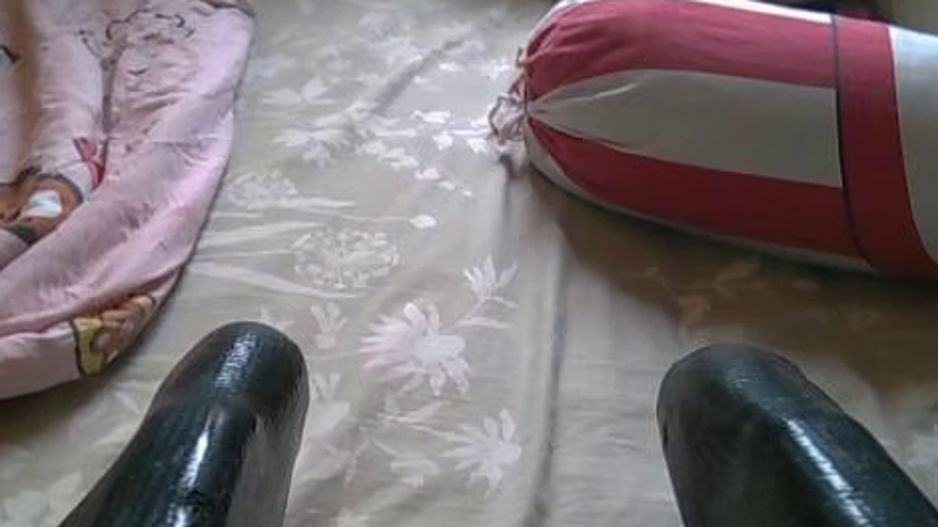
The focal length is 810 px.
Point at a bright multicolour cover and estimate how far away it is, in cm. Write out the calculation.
Pixel: (873, 144)
Opposite edges: (777, 245), (818, 13)
Apparent size = √((818 - 777)² + (245 - 13)²) = 236 px
Physical size ≈ 19.8 cm
Distance from the camera = focal length · physical size / apparent size = 810 · 19.8 / 236 = 68.0 cm
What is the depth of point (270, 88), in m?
0.86
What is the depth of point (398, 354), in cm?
58.9
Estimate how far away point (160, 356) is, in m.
0.55
